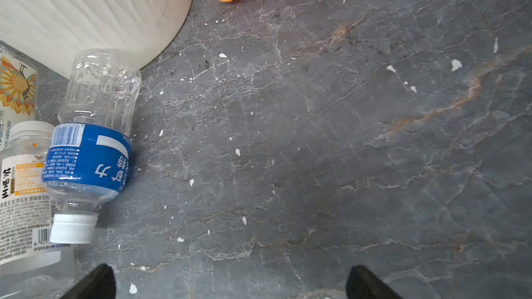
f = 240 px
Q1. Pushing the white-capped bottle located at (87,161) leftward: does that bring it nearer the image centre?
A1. No.

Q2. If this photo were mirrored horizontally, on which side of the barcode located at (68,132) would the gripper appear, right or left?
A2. Left.

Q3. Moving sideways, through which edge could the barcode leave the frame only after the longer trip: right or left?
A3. Right.

